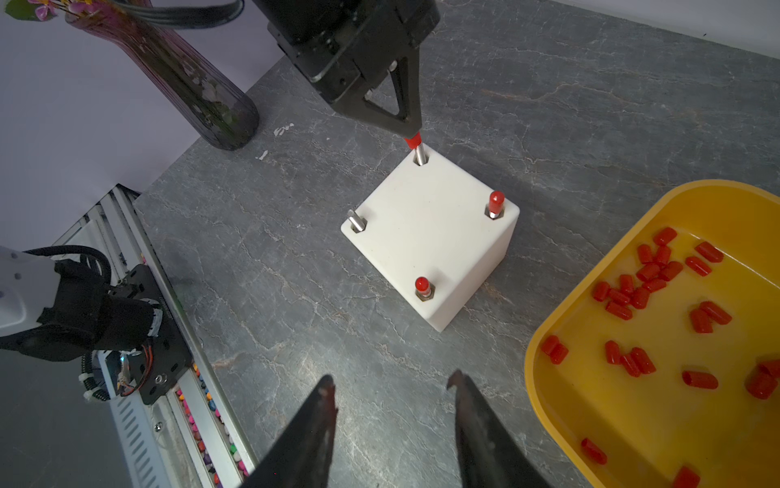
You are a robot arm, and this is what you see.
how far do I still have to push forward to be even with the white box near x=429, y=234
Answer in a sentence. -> I'd say 5.3 inches.
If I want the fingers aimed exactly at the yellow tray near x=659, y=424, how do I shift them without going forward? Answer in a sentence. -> That's 8.7 inches right and 5.6 inches down.
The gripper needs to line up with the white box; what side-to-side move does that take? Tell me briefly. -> Around 1.1 inches right.
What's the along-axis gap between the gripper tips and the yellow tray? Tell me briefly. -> 3.0 inches or so.
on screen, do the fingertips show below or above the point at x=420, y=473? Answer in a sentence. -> In the image, the fingertips are above the point at x=420, y=473.
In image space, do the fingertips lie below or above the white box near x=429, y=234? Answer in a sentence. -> The fingertips appear below the white box near x=429, y=234 in the image.
